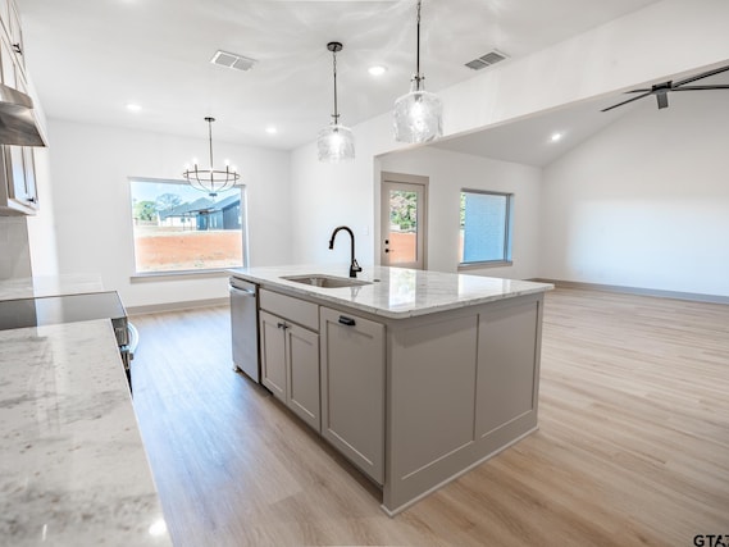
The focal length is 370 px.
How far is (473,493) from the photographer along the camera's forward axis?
5.90 ft

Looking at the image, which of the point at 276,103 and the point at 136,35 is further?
the point at 276,103

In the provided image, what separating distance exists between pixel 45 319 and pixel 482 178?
23.2 ft

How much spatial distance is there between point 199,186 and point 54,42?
2.89 meters

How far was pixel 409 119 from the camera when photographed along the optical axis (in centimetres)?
237

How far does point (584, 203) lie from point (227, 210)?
7.05 m

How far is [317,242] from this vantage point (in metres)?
6.23

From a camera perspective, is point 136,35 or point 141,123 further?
point 141,123

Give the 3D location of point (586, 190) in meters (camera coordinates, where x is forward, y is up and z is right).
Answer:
(7.72, 1.70, 4.50)

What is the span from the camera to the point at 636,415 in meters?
2.56

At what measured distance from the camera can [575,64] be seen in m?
3.06

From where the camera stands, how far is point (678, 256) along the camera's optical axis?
258 inches

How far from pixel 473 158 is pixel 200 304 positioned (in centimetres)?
553

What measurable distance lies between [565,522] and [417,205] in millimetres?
5024

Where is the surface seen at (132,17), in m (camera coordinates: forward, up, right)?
(2.52, 1.82, -1.65)

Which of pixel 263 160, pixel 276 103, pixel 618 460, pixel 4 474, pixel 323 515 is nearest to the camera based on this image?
pixel 4 474

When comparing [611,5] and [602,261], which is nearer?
[611,5]

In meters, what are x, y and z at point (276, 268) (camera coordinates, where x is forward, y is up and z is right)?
(3.16, 0.04, -0.78)

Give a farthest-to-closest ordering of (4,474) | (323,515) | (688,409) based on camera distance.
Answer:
(688,409) → (323,515) → (4,474)

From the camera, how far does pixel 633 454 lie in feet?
7.00

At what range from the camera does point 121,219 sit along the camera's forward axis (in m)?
5.16

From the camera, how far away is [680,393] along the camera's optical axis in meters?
2.88

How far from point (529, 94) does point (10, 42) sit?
3.72 meters
